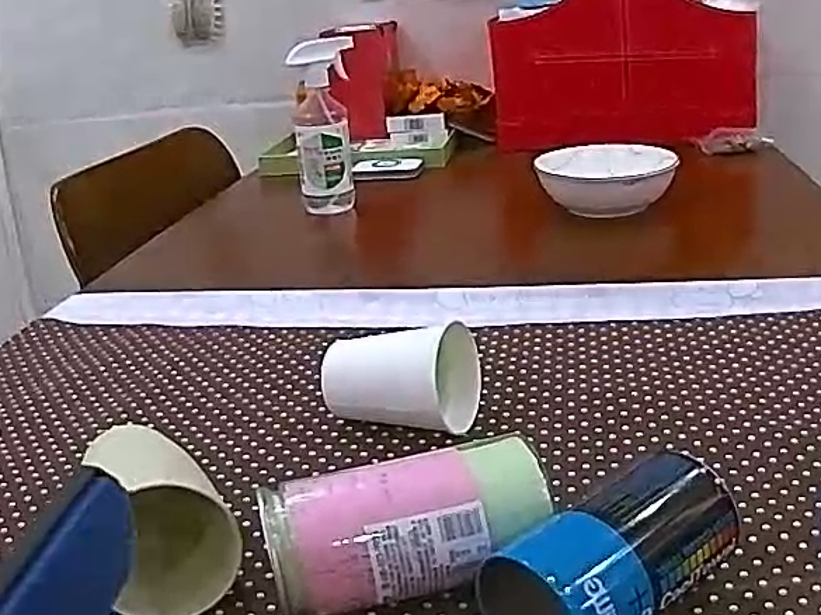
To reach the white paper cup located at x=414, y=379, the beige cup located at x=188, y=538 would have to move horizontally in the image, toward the right.
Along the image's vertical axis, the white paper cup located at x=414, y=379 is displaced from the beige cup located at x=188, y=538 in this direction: up.
